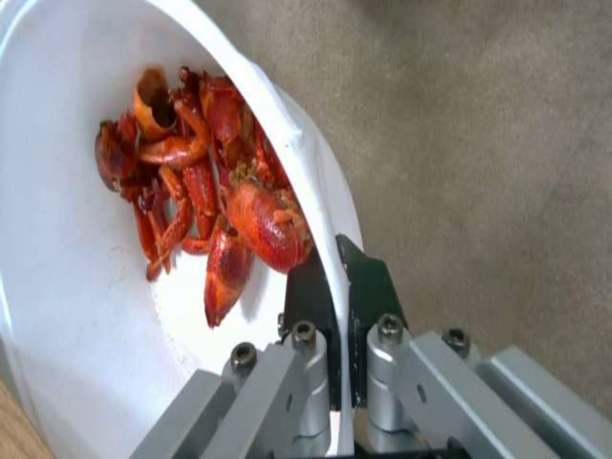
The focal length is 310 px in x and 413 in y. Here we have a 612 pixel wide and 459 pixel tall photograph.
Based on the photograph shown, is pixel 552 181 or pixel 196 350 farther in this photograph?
pixel 552 181

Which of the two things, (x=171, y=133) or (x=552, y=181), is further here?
(x=552, y=181)

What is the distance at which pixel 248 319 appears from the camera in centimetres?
20.9

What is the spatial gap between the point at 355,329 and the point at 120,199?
19.3 cm

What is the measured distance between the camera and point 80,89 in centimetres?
18.2

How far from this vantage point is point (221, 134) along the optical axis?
17.4 centimetres

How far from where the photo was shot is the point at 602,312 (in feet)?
1.92

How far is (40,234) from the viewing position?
19.6 cm

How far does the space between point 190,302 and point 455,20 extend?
26.03 inches

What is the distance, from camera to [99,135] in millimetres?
196

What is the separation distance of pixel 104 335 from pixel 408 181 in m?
0.65

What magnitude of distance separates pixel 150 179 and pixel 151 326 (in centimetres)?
8.0

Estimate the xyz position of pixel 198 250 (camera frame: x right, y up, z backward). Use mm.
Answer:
(-71, -10, -208)

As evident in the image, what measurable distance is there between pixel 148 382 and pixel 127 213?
3.56 inches

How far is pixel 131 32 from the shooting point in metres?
0.17

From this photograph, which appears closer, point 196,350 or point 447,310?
point 196,350

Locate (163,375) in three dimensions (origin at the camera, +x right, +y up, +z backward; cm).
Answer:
(-10.1, -7.7, -22.0)

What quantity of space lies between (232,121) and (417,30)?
62.4 centimetres

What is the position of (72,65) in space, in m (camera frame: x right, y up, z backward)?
(-0.131, 0.070, -0.173)

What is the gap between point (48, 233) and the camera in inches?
7.83

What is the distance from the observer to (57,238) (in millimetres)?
202
